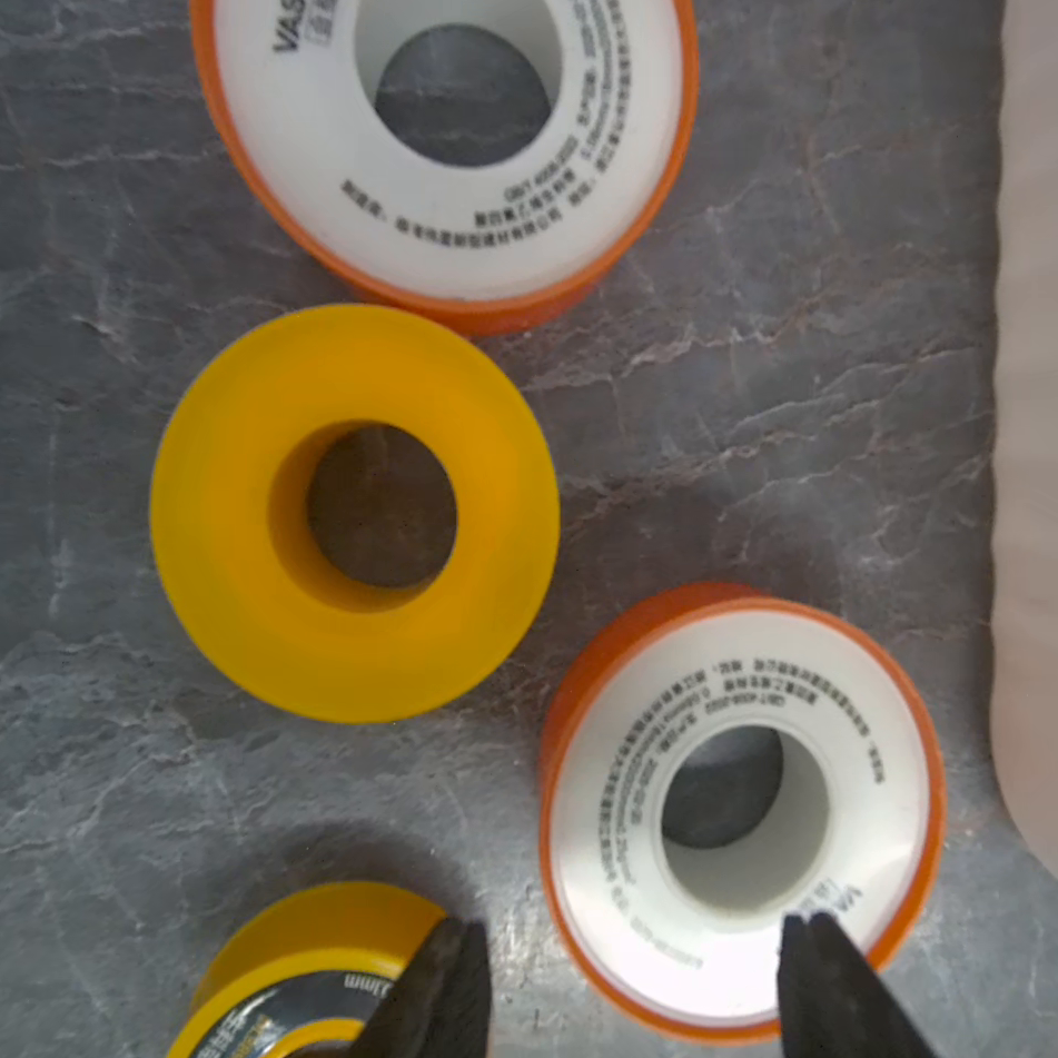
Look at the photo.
Estimate depth: the yellow spool seen at (338,648).
A: 0.227m B: 0.111m
B

Please work out how wide the yellow spool seen at (338,648) is.
A: 0.058m B: 0.027m
A

